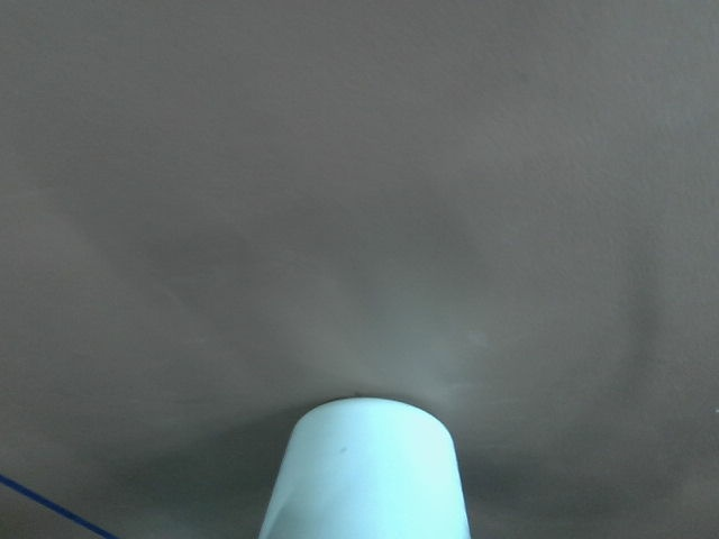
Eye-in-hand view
<question>The surface at x=461, y=174 is how far from the camera? Answer in a sentence.</question>
<answer>It's 11.0cm away.</answer>
<question>Estimate the camera's range to the surface at x=589, y=236. Tell me briefly.</question>
<answer>Approximately 11.9cm.</answer>
<question>Range to the surface at x=393, y=355? Tell me briefly.</question>
<answer>Estimated at 15.8cm.</answer>
<question>Estimate depth: the surface at x=528, y=47. Tell me briefly.</question>
<answer>Estimated at 9.1cm.</answer>
<question>Give me the depth of the surface at x=29, y=303. Answer in a sentence.</question>
<answer>The surface at x=29, y=303 sits about 15.4cm away.</answer>
<question>What is the depth value of the surface at x=602, y=503? Tell me briefly.</question>
<answer>Roughly 22.1cm.</answer>
<question>Tell me if the surface at x=320, y=28 is beyond 14cm from the camera. Reply YES or NO.</question>
<answer>NO</answer>
